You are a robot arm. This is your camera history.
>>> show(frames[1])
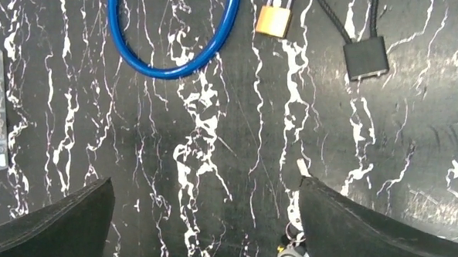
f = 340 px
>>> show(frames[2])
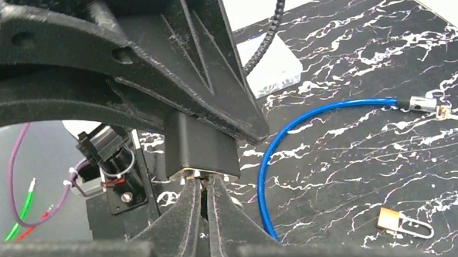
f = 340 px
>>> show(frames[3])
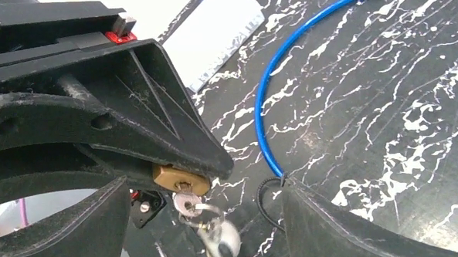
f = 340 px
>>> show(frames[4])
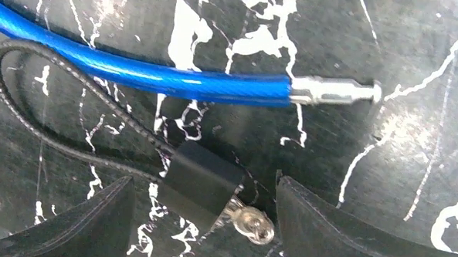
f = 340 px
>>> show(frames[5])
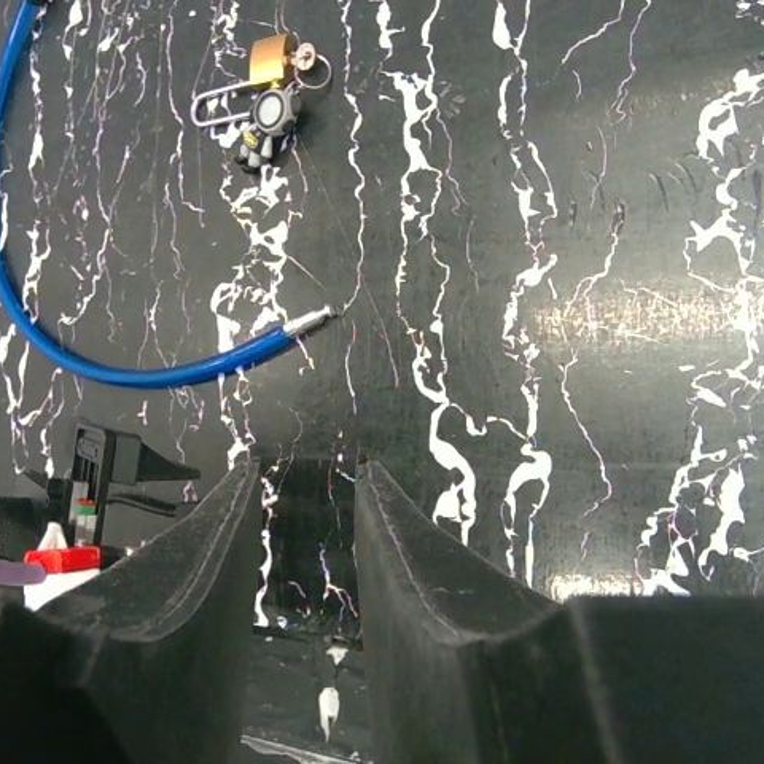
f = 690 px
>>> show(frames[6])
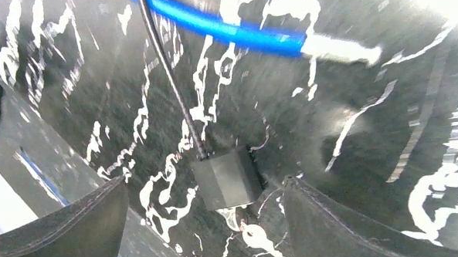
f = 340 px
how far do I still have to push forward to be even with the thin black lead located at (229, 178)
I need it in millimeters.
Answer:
27
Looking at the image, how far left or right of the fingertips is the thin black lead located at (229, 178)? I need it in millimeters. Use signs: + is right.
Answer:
+14
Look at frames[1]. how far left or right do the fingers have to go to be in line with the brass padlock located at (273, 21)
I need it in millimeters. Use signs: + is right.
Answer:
+68
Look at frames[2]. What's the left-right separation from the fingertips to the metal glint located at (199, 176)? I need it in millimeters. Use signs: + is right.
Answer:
-2
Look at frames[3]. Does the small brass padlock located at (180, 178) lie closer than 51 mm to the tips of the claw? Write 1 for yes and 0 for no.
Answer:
1
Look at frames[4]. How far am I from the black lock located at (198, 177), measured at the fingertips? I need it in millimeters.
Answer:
7
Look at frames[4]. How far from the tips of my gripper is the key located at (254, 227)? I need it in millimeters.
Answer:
37
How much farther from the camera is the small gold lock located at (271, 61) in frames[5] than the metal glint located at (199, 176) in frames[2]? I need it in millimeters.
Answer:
289
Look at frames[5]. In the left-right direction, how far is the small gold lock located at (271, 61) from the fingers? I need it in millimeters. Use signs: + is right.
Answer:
-21
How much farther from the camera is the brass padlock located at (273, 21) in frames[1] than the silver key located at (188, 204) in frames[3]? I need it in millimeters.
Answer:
145
